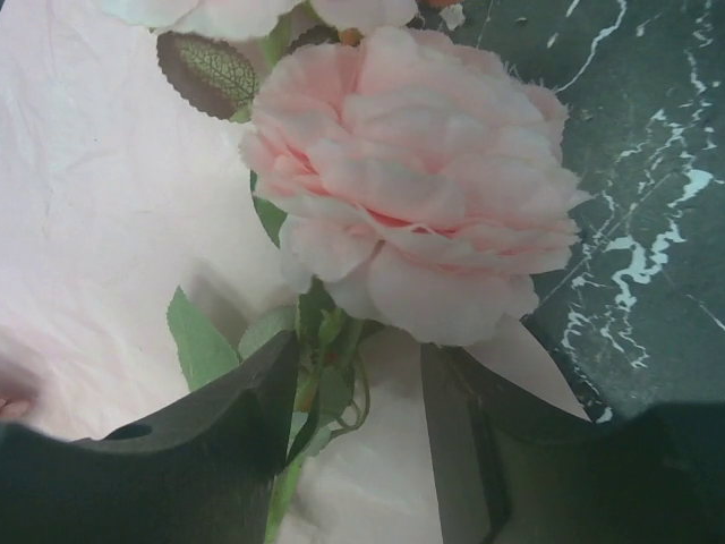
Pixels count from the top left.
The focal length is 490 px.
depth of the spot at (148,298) Around 181mm.
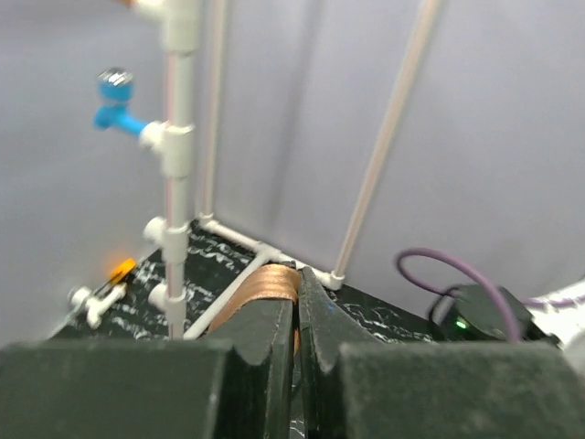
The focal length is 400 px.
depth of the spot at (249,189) Around 983mm.
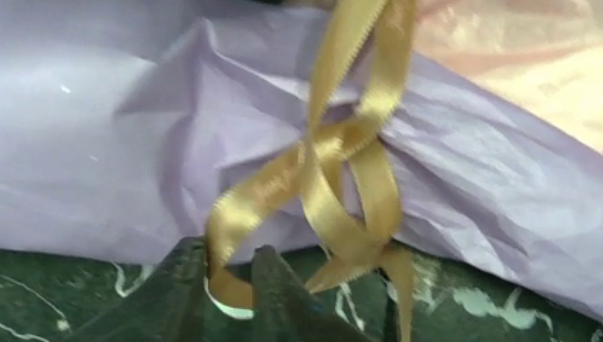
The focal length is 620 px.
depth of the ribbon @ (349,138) Around 157mm.
